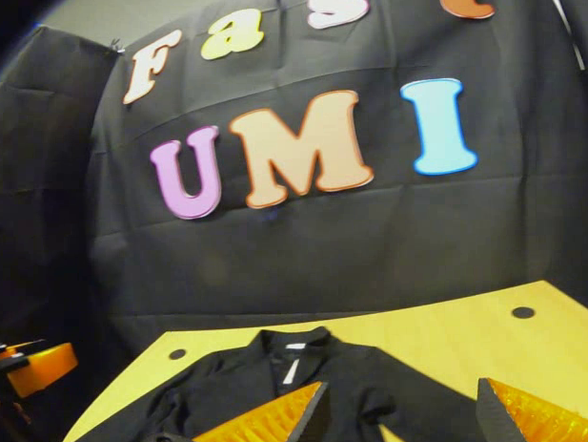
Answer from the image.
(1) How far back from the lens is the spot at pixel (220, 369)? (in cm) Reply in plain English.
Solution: The camera sees the spot at pixel (220, 369) at a depth of 58.0 centimeters.
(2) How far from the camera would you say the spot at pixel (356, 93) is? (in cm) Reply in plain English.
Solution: Along the camera's viewing axis, the spot at pixel (356, 93) is 80.0 centimeters out.
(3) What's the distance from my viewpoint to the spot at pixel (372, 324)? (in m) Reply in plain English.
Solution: The z-distance from the camera to the spot at pixel (372, 324) is 0.651 meters.
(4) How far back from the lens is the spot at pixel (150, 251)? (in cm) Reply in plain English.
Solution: The depth of the spot at pixel (150, 251) is 106.5 centimeters.
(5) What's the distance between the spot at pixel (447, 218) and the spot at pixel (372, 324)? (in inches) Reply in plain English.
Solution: Between the spot at pixel (447, 218) and the spot at pixel (372, 324), the distance is 14.6 inches.
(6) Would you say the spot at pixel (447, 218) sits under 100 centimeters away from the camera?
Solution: Yep.
